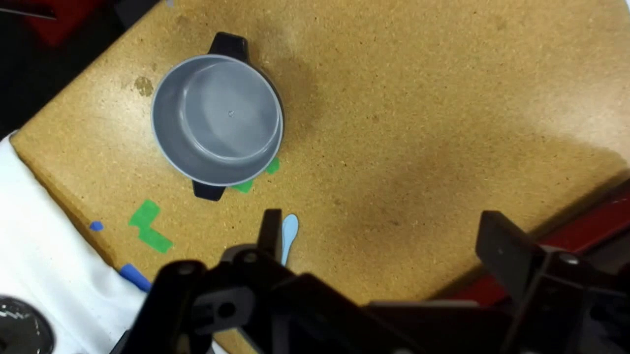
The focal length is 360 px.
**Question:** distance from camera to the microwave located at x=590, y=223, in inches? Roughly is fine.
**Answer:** 15

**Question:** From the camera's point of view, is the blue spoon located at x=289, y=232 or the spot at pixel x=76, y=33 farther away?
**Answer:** spot at pixel x=76, y=33

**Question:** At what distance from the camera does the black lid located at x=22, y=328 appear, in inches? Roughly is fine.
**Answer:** 19

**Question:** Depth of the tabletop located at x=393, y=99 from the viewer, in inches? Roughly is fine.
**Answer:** 15

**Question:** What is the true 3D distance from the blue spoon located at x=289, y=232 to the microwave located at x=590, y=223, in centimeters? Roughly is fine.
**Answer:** 32

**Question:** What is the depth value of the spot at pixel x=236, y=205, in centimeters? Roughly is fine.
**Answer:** 42

